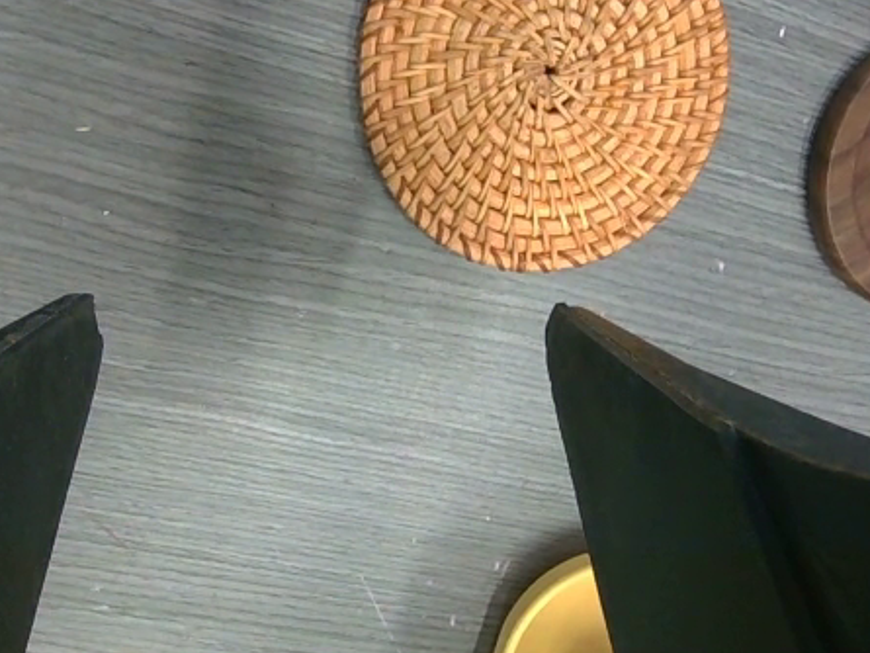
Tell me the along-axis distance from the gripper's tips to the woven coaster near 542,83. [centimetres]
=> About 8 centimetres.
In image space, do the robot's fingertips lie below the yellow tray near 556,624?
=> No.
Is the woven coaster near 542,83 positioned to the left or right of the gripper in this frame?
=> Right.
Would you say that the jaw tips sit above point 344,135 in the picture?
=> No.
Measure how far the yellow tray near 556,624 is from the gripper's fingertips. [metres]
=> About 0.15 metres.
